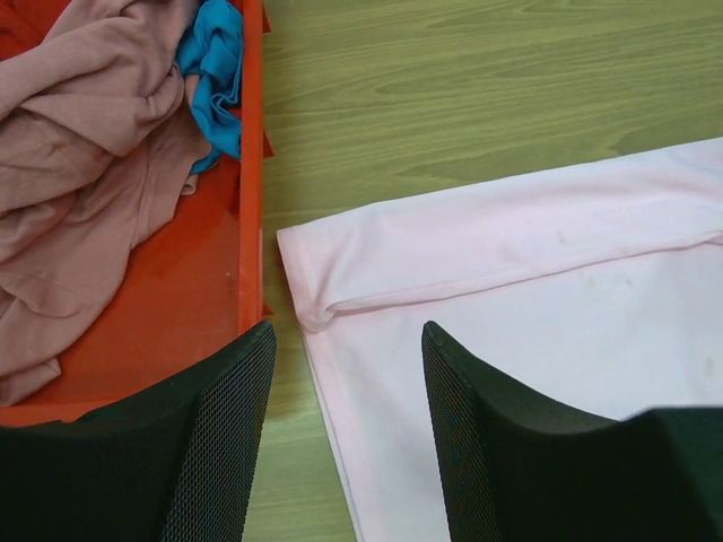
[request] Based on the image, should the gripper go right or left to line up with the cloth at x=573, y=276?
(1) right
(2) left
[reply] (1)
[request] gripper close to the fabric at x=102, y=146: should it move right or left to back off?
(1) left
(2) right
[reply] (2)
[request] Is the cloth at x=573, y=276 located up or down from the fabric at x=102, y=146, as seen in the picture?
(1) down
(2) up
[reply] (1)
